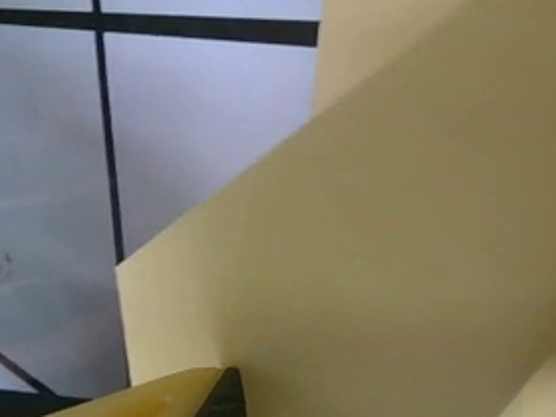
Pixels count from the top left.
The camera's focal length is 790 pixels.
From the camera's point of view, is the spot at (62, 165) more than 50 centimetres away? Answer yes or no. Answer: no
How much distance separates the camera from the spot at (414, 290)? Answer: around 8.9 centimetres
The spot at (507, 84) — depth? Answer: around 7.8 centimetres
depth from camera for the spot at (483, 197) Answer: around 8.2 centimetres
Depth to the spot at (90, 165), please. Answer: around 18.0 centimetres
